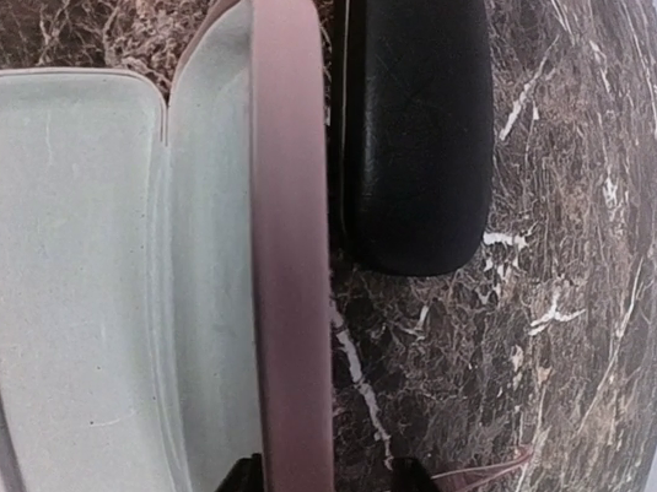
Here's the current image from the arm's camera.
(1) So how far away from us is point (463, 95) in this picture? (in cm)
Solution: About 14.4 cm.
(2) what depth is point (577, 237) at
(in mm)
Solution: Roughly 248 mm from the viewpoint.
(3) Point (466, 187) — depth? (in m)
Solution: I'd say 0.146 m.
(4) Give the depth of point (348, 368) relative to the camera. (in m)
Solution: It's about 0.167 m away.
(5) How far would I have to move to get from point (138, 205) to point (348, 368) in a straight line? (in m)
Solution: Roughly 0.103 m.
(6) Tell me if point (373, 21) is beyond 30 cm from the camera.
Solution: no
